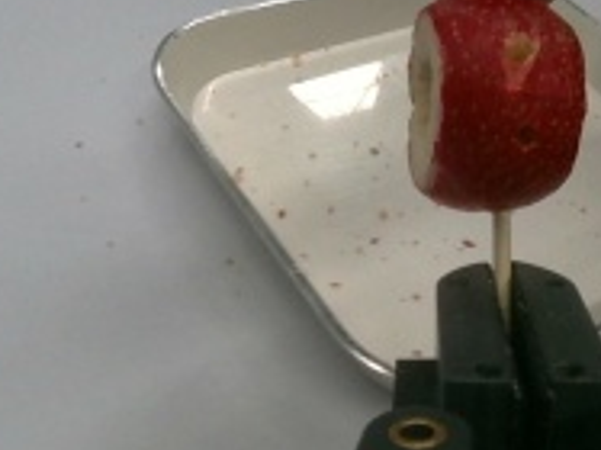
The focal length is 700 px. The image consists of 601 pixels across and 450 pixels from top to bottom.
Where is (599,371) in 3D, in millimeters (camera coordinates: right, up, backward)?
(33, -16, -72)

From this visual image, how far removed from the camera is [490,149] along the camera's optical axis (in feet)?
0.253

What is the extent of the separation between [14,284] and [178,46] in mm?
85

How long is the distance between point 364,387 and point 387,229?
0.048m

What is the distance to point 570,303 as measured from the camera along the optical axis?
8.7 centimetres

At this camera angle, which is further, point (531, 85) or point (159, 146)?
point (159, 146)

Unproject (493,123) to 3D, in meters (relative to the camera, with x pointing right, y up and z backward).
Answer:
(0.021, 0.011, -0.075)

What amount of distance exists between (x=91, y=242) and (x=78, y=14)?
0.106 meters

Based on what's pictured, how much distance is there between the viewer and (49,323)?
0.563ft

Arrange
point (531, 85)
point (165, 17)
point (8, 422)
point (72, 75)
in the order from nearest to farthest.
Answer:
point (531, 85), point (8, 422), point (72, 75), point (165, 17)

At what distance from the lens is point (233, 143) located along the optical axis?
21.3 cm

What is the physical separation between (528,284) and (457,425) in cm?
3.1

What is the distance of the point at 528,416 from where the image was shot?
7.7 centimetres

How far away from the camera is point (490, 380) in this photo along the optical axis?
0.074 meters

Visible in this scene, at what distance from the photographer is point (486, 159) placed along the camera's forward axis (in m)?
0.078

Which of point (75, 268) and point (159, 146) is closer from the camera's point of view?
point (75, 268)

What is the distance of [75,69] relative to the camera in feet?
0.784

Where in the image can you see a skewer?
(502,239)
